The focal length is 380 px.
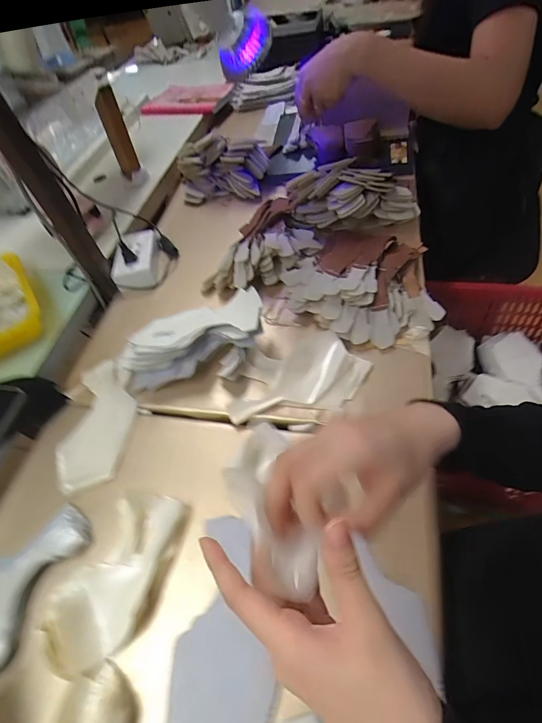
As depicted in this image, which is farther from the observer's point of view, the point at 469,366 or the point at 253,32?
the point at 469,366

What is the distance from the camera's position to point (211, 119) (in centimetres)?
111.5

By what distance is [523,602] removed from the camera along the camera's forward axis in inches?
17.26

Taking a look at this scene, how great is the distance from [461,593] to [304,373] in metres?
0.327

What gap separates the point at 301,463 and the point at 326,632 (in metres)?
0.087

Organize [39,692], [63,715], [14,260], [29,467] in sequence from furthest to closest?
[14,260] > [29,467] > [39,692] > [63,715]

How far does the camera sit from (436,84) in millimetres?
584

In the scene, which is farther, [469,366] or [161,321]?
[469,366]

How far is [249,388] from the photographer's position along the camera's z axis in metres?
0.527

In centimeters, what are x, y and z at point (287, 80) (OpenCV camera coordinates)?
(4.8, -83.7, 114.1)

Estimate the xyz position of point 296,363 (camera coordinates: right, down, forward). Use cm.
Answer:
(3.6, 0.2, 53.7)

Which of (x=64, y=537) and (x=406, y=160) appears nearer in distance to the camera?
(x=64, y=537)

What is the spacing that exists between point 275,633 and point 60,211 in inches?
24.28

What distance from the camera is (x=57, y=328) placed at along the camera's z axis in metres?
0.620

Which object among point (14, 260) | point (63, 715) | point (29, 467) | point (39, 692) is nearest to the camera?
point (63, 715)

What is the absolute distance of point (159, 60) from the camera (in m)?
1.448

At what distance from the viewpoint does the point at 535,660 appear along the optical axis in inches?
15.98

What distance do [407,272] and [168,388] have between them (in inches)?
15.43

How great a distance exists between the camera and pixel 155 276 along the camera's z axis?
68.3cm

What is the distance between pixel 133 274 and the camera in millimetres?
674

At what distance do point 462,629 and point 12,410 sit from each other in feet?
2.058

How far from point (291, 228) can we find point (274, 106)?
0.656 meters

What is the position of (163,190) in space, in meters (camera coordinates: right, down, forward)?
(-0.230, -0.368, 0.825)
